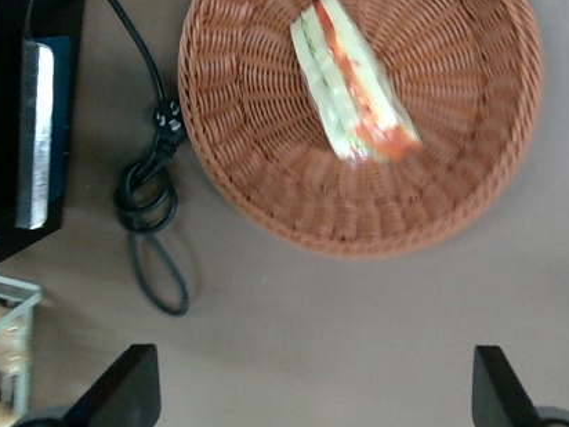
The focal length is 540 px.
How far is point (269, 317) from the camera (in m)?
0.555
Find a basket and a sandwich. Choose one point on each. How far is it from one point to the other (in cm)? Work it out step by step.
Basket: pixel (467, 190), depth ≈ 45.8 cm
Sandwich: pixel (354, 82), depth ≈ 38.2 cm
Gap across the image ≈ 12.4 cm
Depth gap = 45.8 - 38.2 = 7.6 cm
Distance = √(gap across the image² + depth gap²) = √(12.4² + 7.6²) = 14.5 cm
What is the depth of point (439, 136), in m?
0.476
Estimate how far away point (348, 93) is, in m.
0.380
